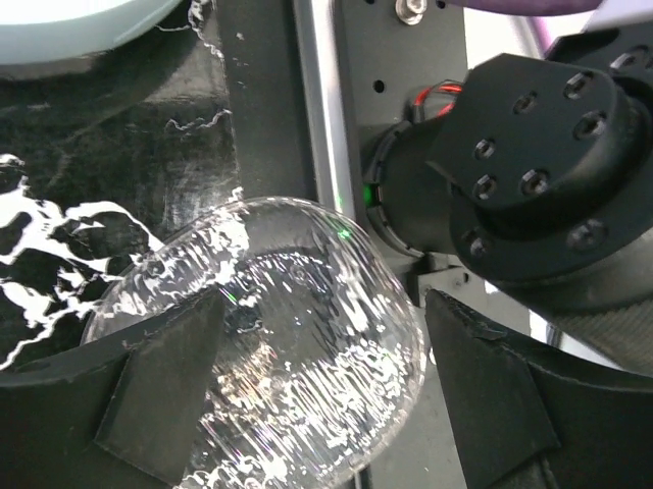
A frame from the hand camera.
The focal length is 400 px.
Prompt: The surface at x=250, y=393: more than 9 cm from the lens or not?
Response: Yes

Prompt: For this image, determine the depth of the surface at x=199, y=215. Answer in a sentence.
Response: Looking through the camera, the surface at x=199, y=215 is about 17.3 cm away.

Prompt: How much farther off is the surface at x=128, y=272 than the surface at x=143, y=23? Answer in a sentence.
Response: The distance from the camera to the surface at x=128, y=272 exceeds that to the surface at x=143, y=23 by 2.7 cm.

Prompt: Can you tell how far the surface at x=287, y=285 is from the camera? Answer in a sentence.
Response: The camera is separated from the surface at x=287, y=285 by 18.8 cm.

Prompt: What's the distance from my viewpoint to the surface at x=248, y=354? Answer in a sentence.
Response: The surface at x=248, y=354 appears at a camera distance of 18.4 cm.

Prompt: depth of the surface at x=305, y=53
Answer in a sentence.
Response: The surface at x=305, y=53 lies at roughly 18.8 cm from the camera.

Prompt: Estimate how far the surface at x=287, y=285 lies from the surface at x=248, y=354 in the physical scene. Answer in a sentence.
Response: The segment joining the surface at x=248, y=354 and the surface at x=287, y=285 has a length of 3.6 cm.

